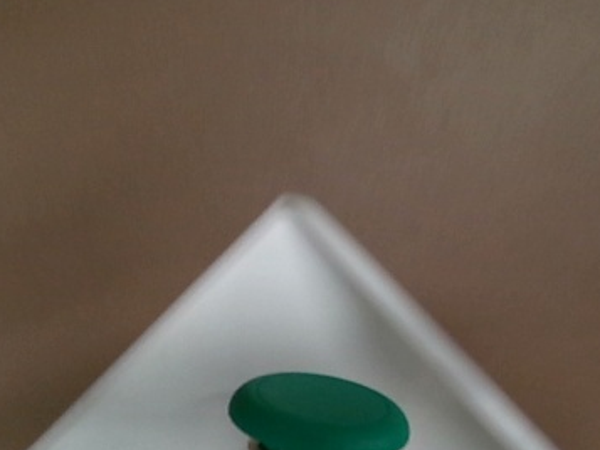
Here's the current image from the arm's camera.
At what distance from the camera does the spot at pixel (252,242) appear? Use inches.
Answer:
8.2 inches
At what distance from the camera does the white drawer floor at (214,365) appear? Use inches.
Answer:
8.3 inches
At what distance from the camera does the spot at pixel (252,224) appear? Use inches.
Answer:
11.6 inches
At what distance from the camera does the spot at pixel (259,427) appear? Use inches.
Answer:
5.2 inches
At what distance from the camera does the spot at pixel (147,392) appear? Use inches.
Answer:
8.4 inches
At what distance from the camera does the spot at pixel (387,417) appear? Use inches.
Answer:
5.4 inches
